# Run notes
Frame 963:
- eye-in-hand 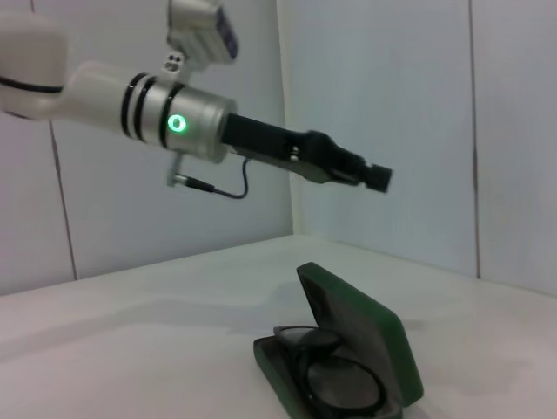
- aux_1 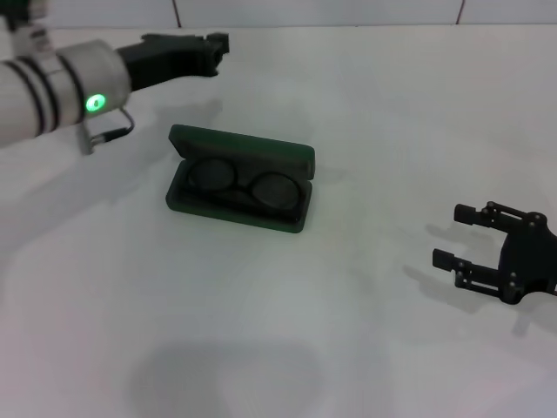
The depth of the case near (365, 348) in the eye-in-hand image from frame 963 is 397 millimeters.
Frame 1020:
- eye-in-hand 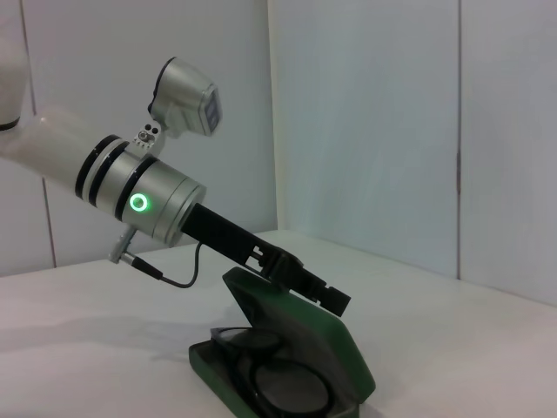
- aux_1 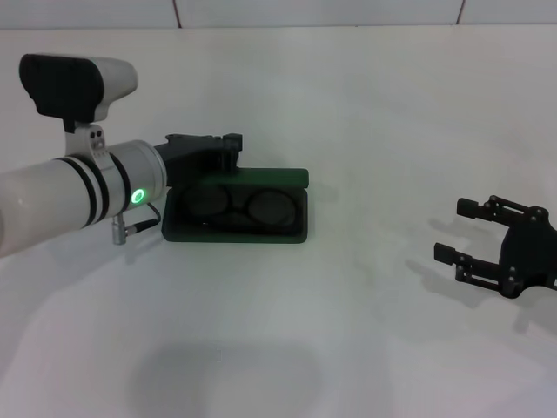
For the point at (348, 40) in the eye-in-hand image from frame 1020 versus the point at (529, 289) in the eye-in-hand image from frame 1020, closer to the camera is the point at (529, 289) in the eye-in-hand image from frame 1020.
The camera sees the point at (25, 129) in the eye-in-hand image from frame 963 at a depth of 741 millimeters.
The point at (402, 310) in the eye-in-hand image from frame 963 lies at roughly 607 millimeters from the camera.
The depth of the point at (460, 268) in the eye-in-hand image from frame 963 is 706 millimeters.
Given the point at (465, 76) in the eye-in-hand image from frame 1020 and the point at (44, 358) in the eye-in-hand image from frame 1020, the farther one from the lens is the point at (465, 76) in the eye-in-hand image from frame 1020.
